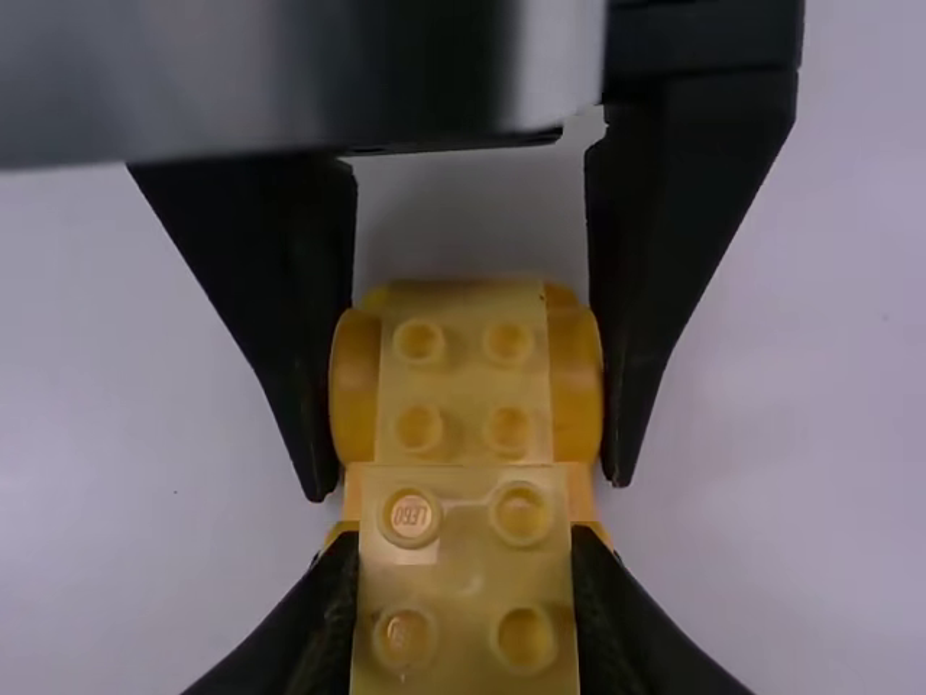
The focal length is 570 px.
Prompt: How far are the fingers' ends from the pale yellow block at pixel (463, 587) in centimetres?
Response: About 1.2 centimeters.

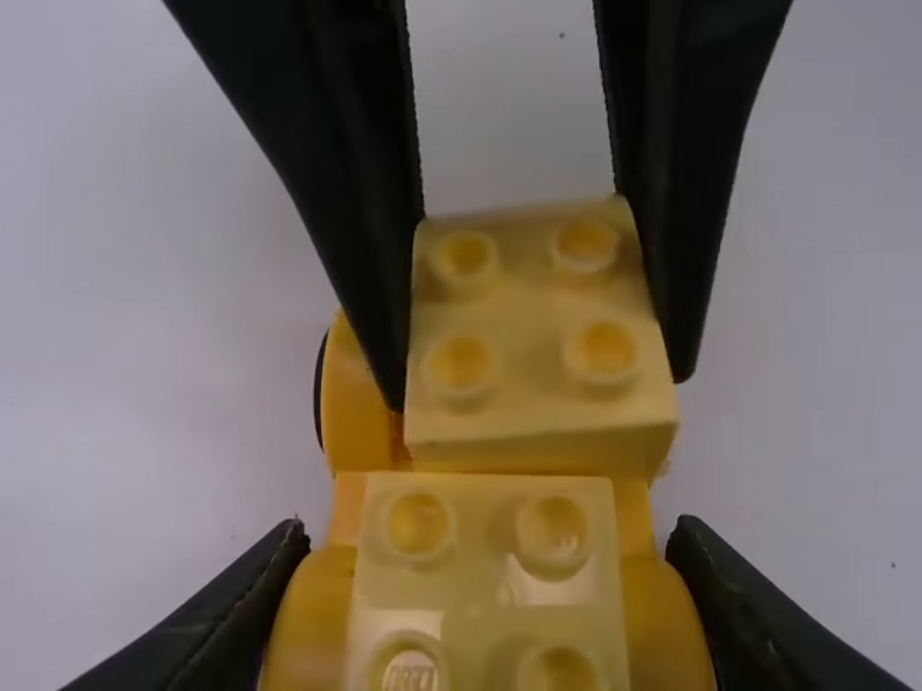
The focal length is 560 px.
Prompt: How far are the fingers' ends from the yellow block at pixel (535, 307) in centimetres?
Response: About 4.6 centimeters.

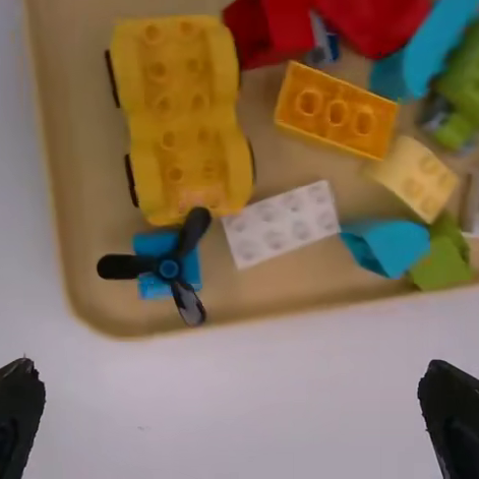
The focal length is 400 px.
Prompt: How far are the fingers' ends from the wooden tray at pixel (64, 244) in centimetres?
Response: About 14.4 centimeters.

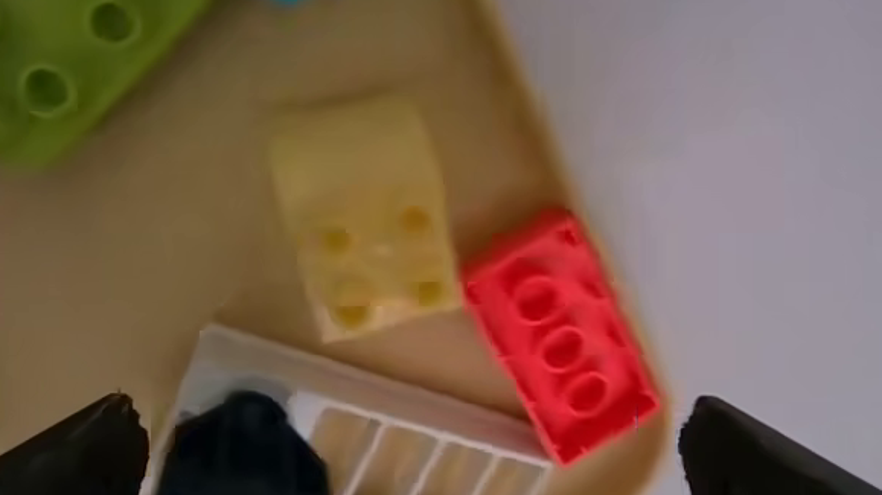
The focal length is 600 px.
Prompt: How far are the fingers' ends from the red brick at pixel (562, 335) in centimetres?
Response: About 7.5 centimeters.

